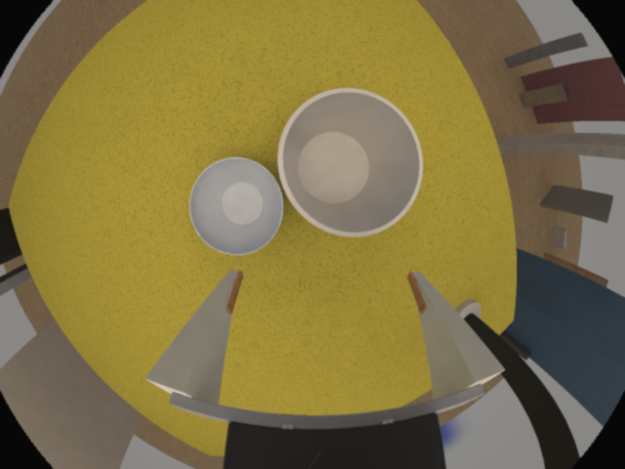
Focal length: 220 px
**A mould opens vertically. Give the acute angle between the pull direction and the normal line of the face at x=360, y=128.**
approximately 76°

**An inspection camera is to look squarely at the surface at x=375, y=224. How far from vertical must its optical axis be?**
approximately 84°

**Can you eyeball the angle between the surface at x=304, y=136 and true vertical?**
approximately 14°

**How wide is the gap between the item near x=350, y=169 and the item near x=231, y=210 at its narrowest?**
approximately 0.4 in

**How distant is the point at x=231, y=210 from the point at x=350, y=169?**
approximately 6.3 in

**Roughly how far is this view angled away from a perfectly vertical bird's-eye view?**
approximately 15°

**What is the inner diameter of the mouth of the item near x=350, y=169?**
approximately 5.0 in

